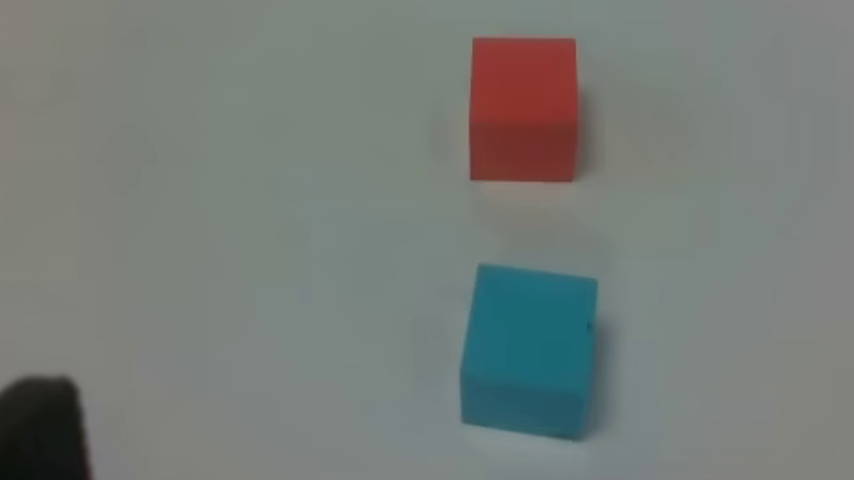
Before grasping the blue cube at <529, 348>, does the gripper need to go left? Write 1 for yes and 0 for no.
0

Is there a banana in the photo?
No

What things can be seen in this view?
Red cube, blue cube, pale surface, dark object at the edge

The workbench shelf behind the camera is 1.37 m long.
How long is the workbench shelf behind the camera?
The workbench shelf behind the camera is 1.37 m long.

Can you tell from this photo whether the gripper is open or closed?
No, not enough of it shows

